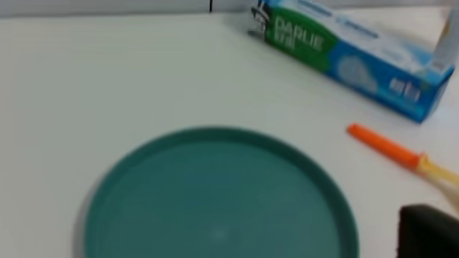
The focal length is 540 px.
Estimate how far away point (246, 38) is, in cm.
69.0
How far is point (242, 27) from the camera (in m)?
0.709
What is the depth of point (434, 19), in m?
0.732
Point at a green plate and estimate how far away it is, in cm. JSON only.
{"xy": [220, 222], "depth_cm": 46.5}
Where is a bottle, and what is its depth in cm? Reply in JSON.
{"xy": [455, 32], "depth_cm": 59.0}
